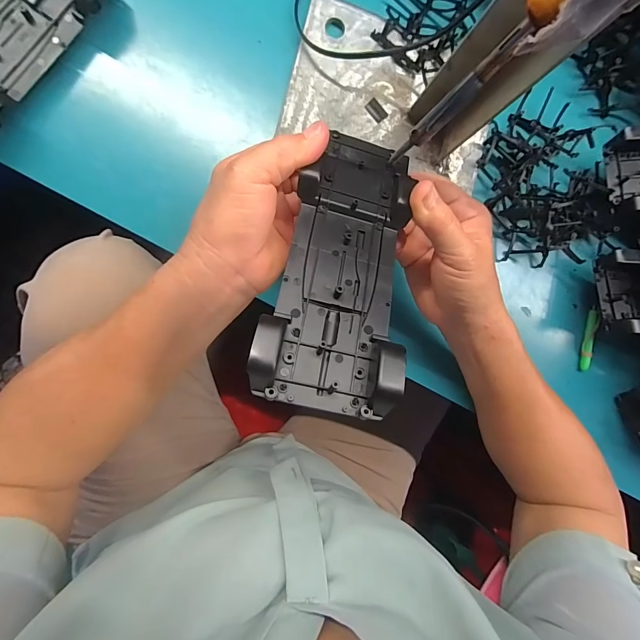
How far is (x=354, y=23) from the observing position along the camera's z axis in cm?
34.2

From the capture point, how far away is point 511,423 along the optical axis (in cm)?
31.7

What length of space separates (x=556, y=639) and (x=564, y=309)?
11.34 inches

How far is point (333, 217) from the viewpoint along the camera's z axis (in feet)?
0.804

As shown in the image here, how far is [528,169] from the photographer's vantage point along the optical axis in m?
0.357

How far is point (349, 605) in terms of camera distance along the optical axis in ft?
0.755

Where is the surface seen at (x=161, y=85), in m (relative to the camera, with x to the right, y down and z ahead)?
(-0.137, -0.203, 0.320)

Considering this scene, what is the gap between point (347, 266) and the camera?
23.3cm

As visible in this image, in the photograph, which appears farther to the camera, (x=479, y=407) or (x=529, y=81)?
(x=479, y=407)

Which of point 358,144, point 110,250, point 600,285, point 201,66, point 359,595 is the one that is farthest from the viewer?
point 600,285

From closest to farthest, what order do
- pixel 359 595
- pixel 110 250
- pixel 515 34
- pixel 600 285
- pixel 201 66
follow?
pixel 515 34, pixel 359 595, pixel 110 250, pixel 201 66, pixel 600 285

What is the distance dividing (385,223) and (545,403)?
0.674ft

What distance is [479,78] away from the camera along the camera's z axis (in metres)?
0.203

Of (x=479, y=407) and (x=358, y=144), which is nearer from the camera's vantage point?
(x=358, y=144)

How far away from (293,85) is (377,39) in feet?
0.303

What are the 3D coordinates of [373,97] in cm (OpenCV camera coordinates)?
(5.0, -20.8, 34.6)

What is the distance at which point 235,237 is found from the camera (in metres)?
0.217

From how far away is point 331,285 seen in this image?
226 millimetres

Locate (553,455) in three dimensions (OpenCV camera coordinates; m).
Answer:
(0.196, 0.114, 0.310)

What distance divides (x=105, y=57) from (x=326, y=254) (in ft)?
0.878

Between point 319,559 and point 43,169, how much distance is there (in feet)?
1.187

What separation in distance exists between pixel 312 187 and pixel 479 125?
0.152m

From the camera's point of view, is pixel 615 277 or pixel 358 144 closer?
pixel 358 144
